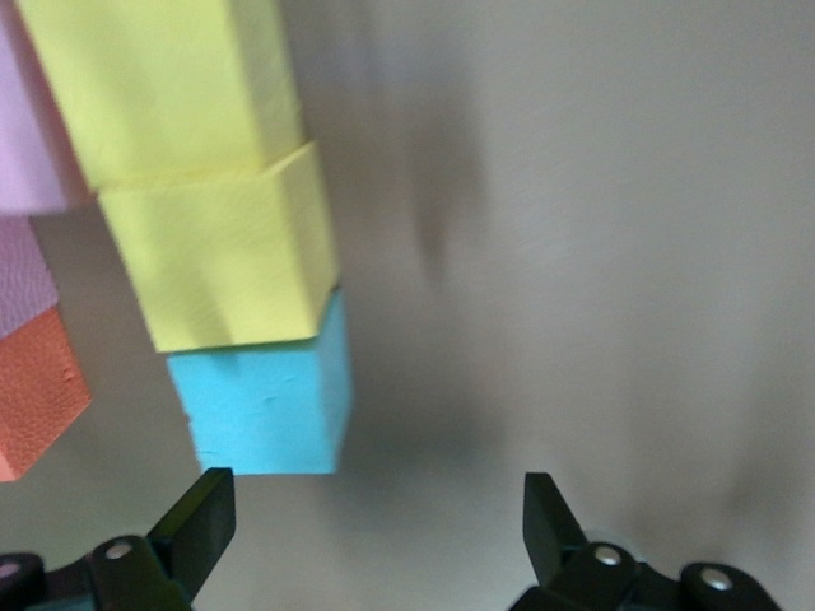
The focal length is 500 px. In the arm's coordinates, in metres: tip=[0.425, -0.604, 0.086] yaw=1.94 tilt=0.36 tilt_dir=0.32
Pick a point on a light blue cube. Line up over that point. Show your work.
Light blue cube: pixel (265, 409)
Spot straight below the gripper: (393, 353)
Offset right in the image: about -0.046 m
Offset up in the image: about 0.011 m (measured in the arm's xy plane; from this camera angle, the point appears below the landing spot)
Image right, in the arm's axes = (cos(yaw), sin(yaw)) = (cos(1.94), sin(1.94)) = (-0.361, 0.933)
Image up, in the arm's axes = (-sin(yaw), cos(yaw)) = (-0.933, -0.361)
Move = offset right * image right + offset up * image up = -0.046 * (-0.361, 0.933) + 0.011 * (-0.933, -0.361) = (0.006, -0.047) m
New position = tip + move = (0.425, -0.604) + (0.006, -0.047) = (0.431, -0.651) m
Distance to move = sqrt(0.006^2 + (-0.047)^2) = 0.047 m
Lined up already (within 0.02 m)? 0.047 >= 0.02, so no
